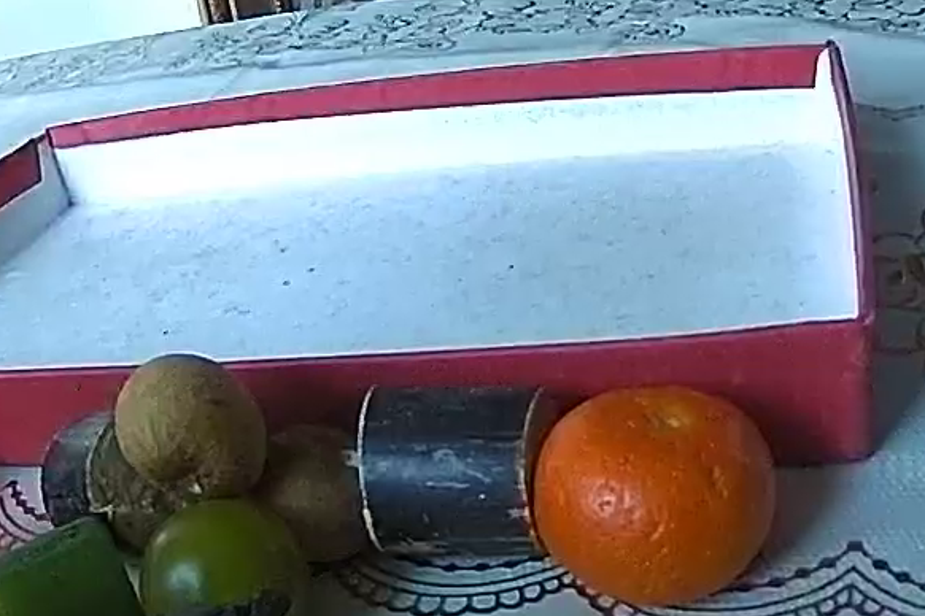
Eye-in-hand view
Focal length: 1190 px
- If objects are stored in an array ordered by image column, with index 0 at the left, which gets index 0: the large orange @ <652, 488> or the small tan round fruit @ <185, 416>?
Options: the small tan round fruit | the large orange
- the small tan round fruit
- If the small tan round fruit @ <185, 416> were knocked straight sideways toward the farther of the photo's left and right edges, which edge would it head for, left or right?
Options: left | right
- right
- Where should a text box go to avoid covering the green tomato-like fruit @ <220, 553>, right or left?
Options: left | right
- right
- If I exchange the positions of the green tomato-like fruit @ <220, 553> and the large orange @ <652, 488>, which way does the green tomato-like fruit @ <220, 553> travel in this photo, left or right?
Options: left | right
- right
